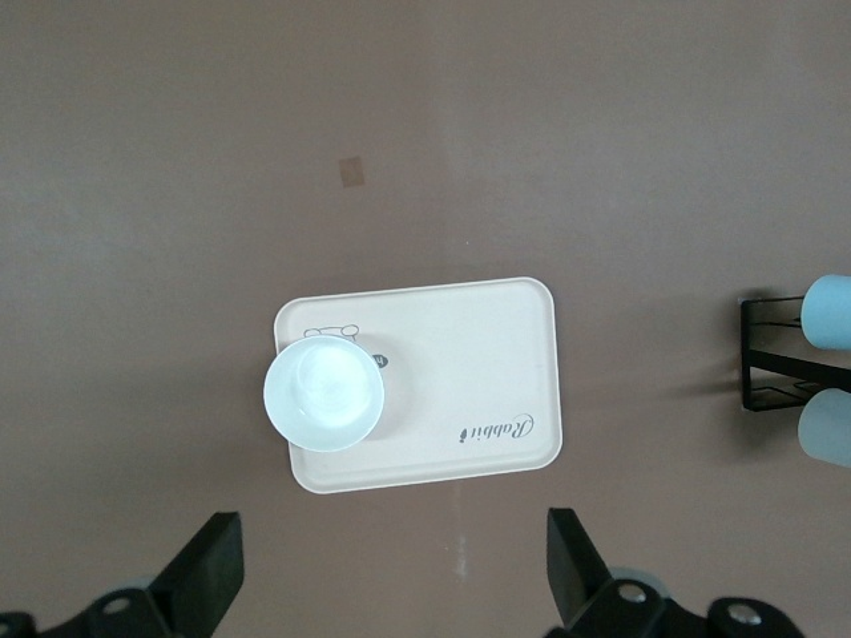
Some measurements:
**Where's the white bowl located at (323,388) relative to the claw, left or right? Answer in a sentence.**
To reach the white bowl located at (323,388), the hand has to go left.

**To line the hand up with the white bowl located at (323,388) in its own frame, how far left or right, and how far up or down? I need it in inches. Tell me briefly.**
Move the gripper 4.1 in left and 1.6 in down.

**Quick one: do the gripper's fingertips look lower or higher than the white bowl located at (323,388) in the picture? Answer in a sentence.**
In the picture, the gripper's fingertips appear lower than the white bowl located at (323,388).

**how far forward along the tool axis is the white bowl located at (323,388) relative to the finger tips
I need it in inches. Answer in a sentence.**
The approach depth from the fingertips to the white bowl located at (323,388) is about 15.3 in.

